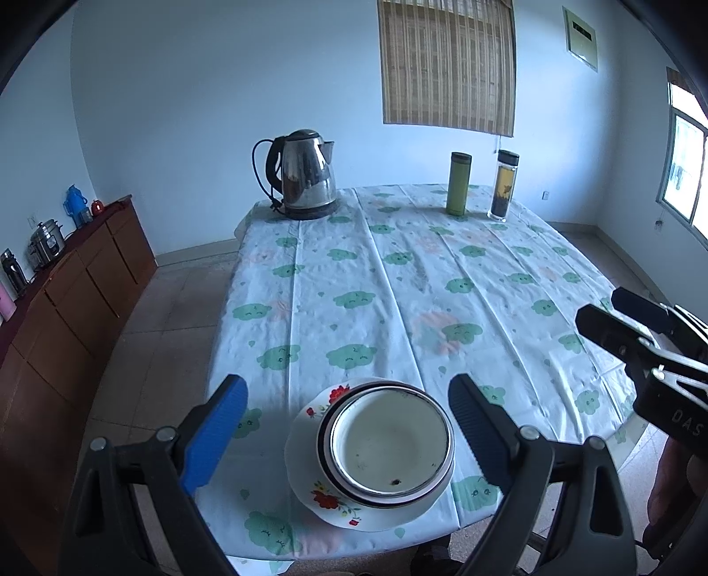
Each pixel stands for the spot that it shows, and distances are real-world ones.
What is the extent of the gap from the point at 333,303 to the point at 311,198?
0.381m

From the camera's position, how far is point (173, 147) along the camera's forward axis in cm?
150.6

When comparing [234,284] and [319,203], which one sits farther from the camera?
[319,203]

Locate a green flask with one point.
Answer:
(458, 184)

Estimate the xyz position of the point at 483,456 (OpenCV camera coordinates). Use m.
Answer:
(0.047, 0.053, 0.074)

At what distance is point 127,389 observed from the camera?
119.7 centimetres

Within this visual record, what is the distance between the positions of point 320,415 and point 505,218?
78.0 centimetres

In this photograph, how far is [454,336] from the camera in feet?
1.325

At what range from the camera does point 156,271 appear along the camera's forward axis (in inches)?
82.04

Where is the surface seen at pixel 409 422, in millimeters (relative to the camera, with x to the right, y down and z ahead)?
(62, 118, 244)

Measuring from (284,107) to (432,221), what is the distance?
1.544 metres

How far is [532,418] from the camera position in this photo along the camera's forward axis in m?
0.285

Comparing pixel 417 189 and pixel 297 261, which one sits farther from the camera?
pixel 417 189

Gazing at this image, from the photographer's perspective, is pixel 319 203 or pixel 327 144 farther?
pixel 319 203

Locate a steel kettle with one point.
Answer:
(305, 175)

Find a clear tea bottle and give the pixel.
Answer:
(505,186)

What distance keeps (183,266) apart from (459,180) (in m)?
2.287

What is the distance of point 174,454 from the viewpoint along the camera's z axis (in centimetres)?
5.9

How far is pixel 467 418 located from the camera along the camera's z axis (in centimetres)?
9.1

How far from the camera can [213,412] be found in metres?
0.078
